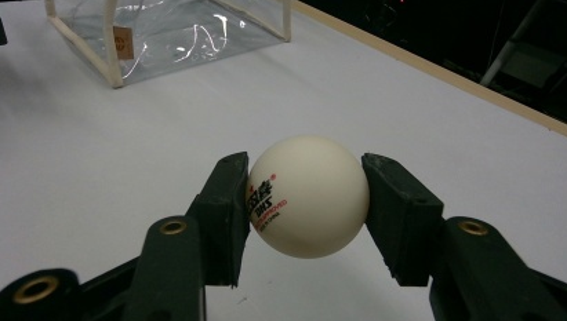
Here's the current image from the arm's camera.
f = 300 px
[INFO] depth of pixel column 72, row 24 (inches): 15.3
[INFO] camera-to-pixel column 524, row 87 distance (inches): 53.0
[INFO] nearer to lens (the white ping-pong ball near column 306, row 196 / pixel column 549, row 174): white ping-pong ball near column 306, row 196
[INFO] est. distance the white ping-pong ball near column 306, row 196 to pixel column 549, row 174 (inches): 13.2
[INFO] pixel column 349, row 287 camera range (inches): 7.3
[INFO] pixel column 380, row 150 distance from viewpoint (inches): 11.2
[INFO] viewer distance to pixel column 145, row 59 (inches): 13.7
